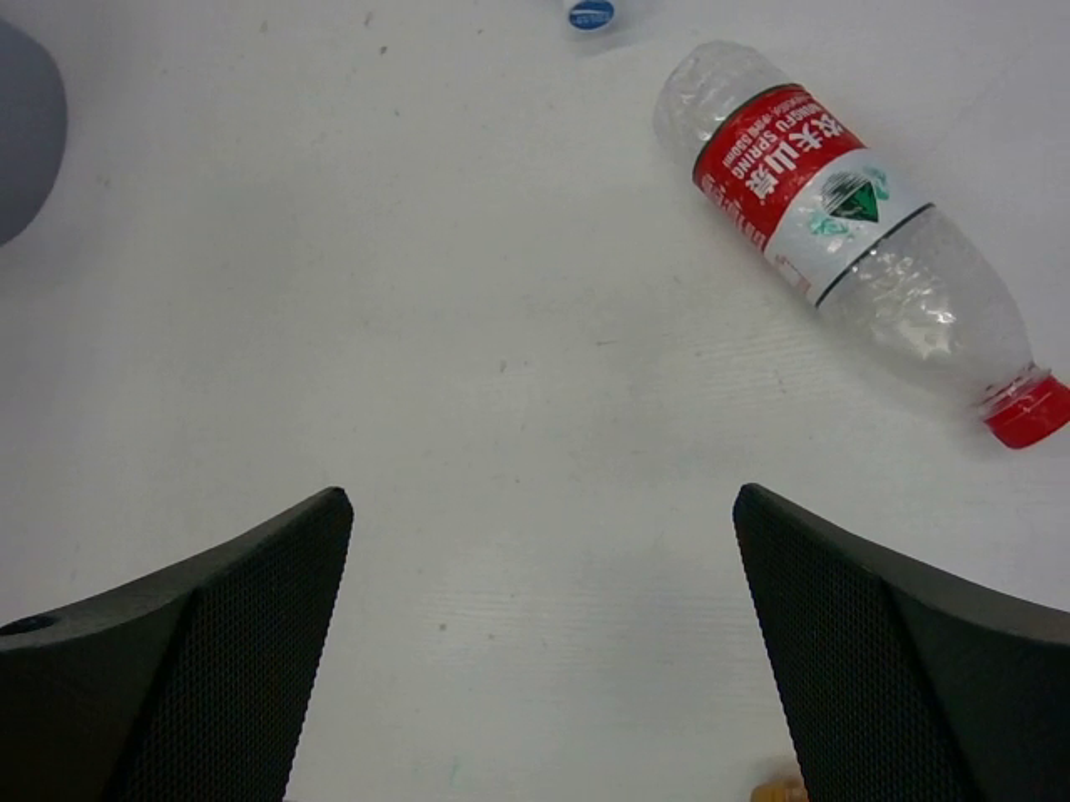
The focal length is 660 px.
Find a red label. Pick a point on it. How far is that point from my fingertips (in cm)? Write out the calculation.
Where the fingertips would meet: pixel (542, 490), depth ≈ 14.9 cm
Red label: pixel (773, 154), depth ≈ 28.5 cm
Forward = object depth - fingertip depth = 28.5 - 14.9 = 13.6 cm
Right of the fingertips ≈ 9.9 cm
Down from the fingertips ≈ -13.0 cm
Total distance = sqrt(forward^2 + right^2 + down^2) = sqrt(13.6^2 + 9.9^2 + (-13.0)^2) = 21.3 cm
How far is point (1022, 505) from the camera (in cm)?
29.9
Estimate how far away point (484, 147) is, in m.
0.40
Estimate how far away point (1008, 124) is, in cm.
30.9
